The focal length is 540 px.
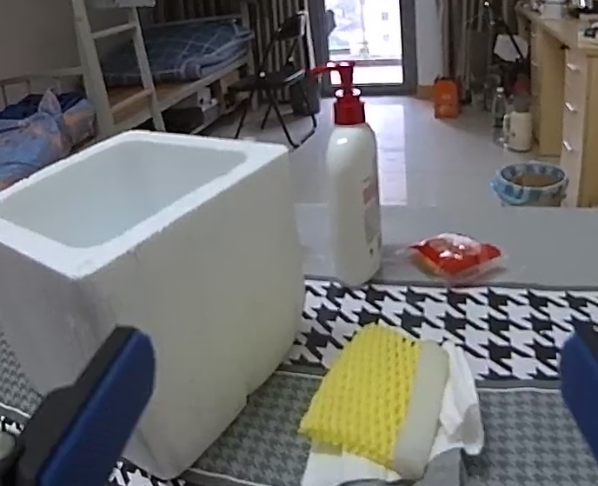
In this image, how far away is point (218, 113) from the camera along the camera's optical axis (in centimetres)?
352.4

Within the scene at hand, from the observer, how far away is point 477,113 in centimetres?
335.6

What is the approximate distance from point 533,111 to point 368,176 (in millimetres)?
2553

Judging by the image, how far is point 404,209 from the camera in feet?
2.002

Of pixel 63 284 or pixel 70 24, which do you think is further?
pixel 70 24

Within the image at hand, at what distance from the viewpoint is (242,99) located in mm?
3715

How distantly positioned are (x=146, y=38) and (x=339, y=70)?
361.8 centimetres

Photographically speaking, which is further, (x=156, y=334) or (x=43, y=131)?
(x=43, y=131)

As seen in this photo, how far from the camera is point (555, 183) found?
5.640 ft

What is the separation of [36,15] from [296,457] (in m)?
3.339

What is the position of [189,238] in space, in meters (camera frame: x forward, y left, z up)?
(0.287, 0.060, 0.002)

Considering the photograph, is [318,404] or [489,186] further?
[489,186]

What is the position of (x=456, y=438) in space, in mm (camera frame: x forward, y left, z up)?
(283, -87, -114)

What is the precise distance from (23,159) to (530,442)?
5.370 feet

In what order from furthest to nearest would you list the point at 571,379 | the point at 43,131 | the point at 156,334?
the point at 43,131 → the point at 156,334 → the point at 571,379

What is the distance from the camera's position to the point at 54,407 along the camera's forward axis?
89mm

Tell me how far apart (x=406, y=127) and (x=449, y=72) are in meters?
0.759

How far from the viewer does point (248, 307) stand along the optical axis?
0.347m

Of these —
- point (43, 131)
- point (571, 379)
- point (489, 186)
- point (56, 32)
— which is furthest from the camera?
point (56, 32)

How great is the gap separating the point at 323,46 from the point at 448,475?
4.031 meters

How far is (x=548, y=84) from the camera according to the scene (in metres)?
2.360

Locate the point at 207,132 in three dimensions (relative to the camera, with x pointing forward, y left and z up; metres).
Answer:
(3.508, 0.626, 0.732)

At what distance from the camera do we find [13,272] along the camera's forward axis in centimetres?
28.1
